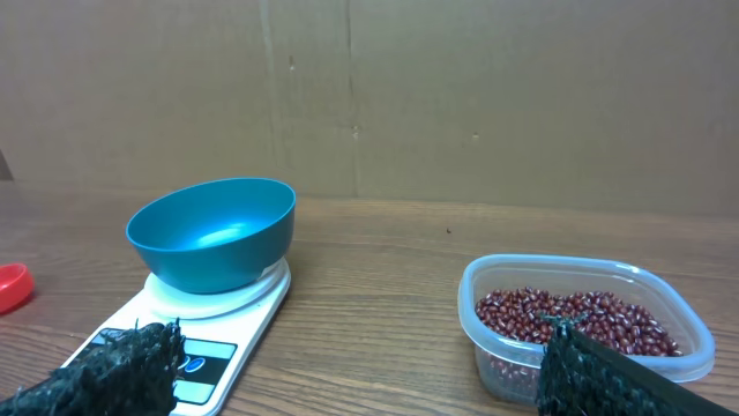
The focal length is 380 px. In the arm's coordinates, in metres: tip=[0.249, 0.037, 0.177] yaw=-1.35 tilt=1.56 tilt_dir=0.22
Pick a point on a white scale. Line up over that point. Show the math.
White scale: at (224, 318)
Going straight down, the gripper lands: below the picture
Error right in the picture ≈ -0.140 m
Error up in the picture ≈ 0.201 m
Picture right, in the arm's axes = (cos(yaw), sin(yaw)) = (cos(-1.35), sin(-1.35)) = (0.219, -0.976)
Picture up, in the arm's axes = (-sin(yaw), cos(yaw)) = (0.976, 0.219)
Move = error right * picture right + error up * picture up = -0.140 * (0.219, -0.976) + 0.201 * (0.976, 0.219) = (0.166, 0.181) m
Goal = tip + move = (0.249, 0.037) + (0.166, 0.181) = (0.415, 0.218) m
Length of the move = sqrt(0.166^2 + 0.181^2) = 0.246 m
Lined up before moving (within 0.02 m)? 0.246 >= 0.02, so no
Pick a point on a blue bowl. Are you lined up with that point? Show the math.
Blue bowl: at (209, 235)
Going straight down, the gripper lands: below the picture
Error right in the picture ≈ -0.196 m
Error up in the picture ≈ 0.320 m
Picture right, in the arm's axes = (cos(yaw), sin(yaw)) = (cos(-1.35), sin(-1.35)) = (0.219, -0.976)
Picture up, in the arm's axes = (-sin(yaw), cos(yaw)) = (0.976, 0.219)
Move = error right * picture right + error up * picture up = -0.196 * (0.219, -0.976) + 0.320 * (0.976, 0.219) = (0.269, 0.261) m
Goal = tip + move = (0.249, 0.037) + (0.269, 0.261) = (0.518, 0.298) m
Length of the move = sqrt(0.269^2 + 0.261^2) = 0.375 m
Lined up (within 0.02 m)? 0.375 >= 0.02, so no
